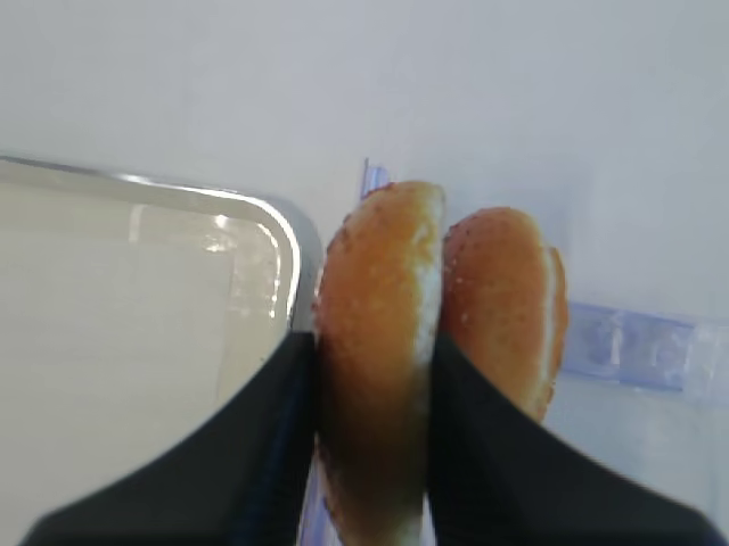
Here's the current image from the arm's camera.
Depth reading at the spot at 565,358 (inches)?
10.3
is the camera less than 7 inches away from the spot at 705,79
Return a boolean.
False
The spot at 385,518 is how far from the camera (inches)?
4.2
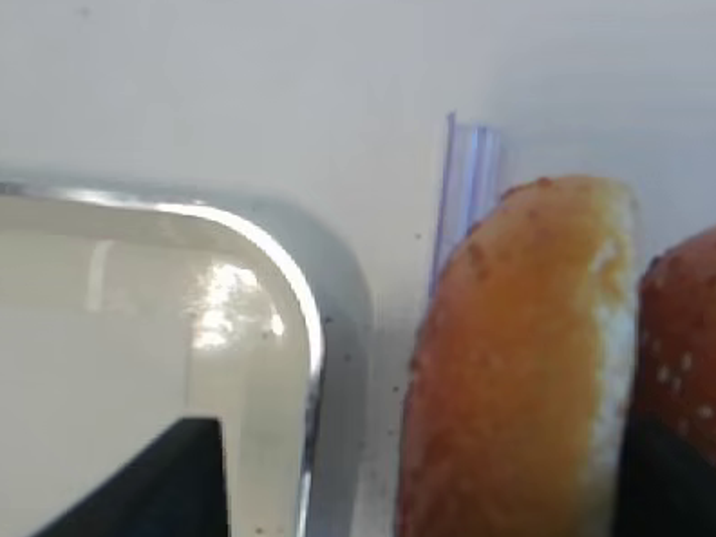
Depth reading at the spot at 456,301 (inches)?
4.7
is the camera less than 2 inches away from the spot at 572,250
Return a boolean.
False
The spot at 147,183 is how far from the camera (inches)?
8.0
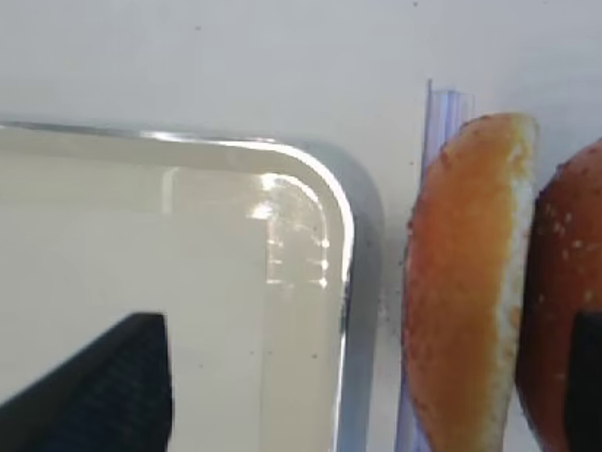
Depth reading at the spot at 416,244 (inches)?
6.5
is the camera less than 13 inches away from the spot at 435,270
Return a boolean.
True
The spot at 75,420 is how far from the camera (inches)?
3.6
